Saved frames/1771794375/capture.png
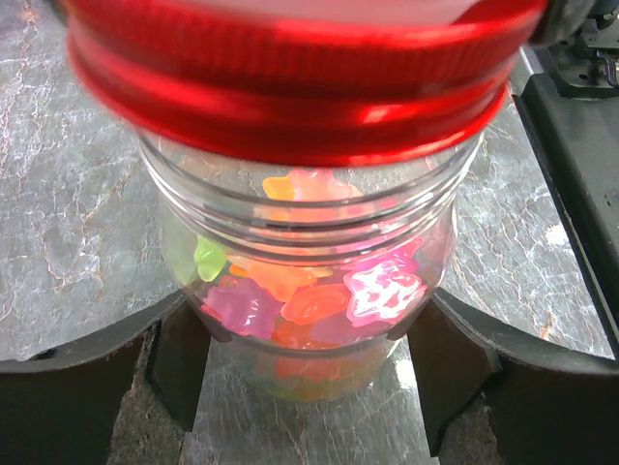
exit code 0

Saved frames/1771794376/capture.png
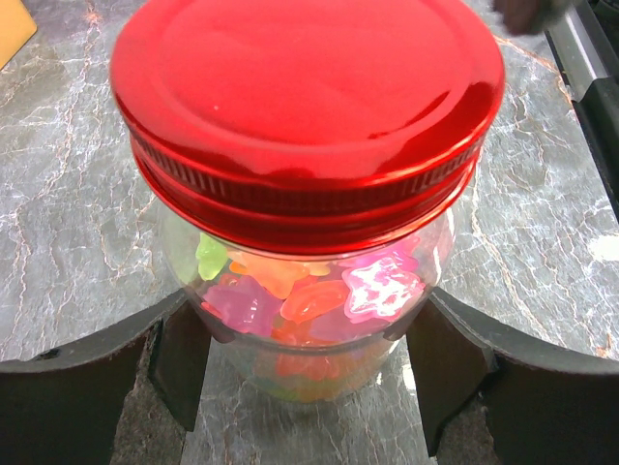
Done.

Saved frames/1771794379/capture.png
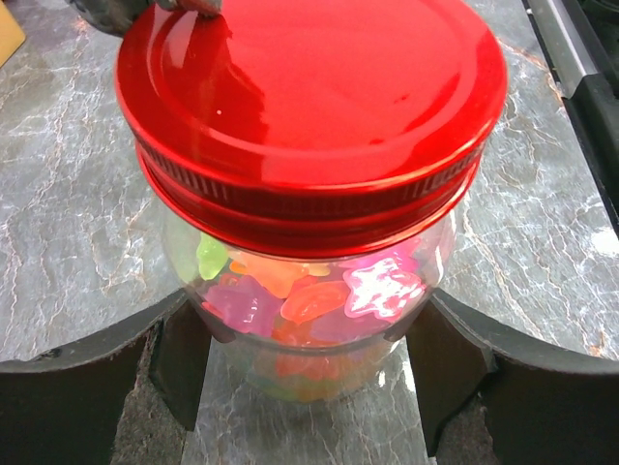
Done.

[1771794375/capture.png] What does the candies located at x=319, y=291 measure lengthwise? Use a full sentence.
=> The overall length of the candies located at x=319, y=291 works out to 1.4 cm.
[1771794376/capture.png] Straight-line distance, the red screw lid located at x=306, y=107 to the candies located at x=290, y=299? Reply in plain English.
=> Straight-line distance, the red screw lid located at x=306, y=107 to the candies located at x=290, y=299: 3.4 cm.
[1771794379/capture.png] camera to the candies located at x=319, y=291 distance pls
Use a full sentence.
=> The estimated depth of the candies located at x=319, y=291 from the camera is 6.8 cm.
